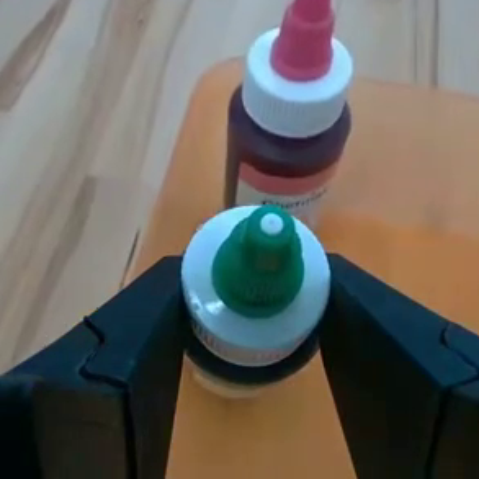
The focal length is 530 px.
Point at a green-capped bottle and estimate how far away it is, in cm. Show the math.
Location: (254, 291)
Edges: (187, 306), (327, 293)
Apparent size = √((327 − 187)² + (306 − 293)²) = 141 px
Real size ≈ 2.4 cm
Distance = focal length × real size ÷ apparent size = 530 × 2.4 ÷ 141 = 9.0 cm
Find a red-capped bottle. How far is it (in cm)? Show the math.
Location: (290, 111)
Edges: (244, 82), (345, 104)
Apparent size = √((345 − 244)² + (104 − 82)²) = 103 px
Real size ≈ 2.6 cm
Distance = focal length × real size ÷ apparent size = 530 × 2.6 ÷ 103 = 13.4 cm
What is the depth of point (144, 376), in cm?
6.8
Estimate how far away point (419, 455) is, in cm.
6.5
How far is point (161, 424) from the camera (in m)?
0.080
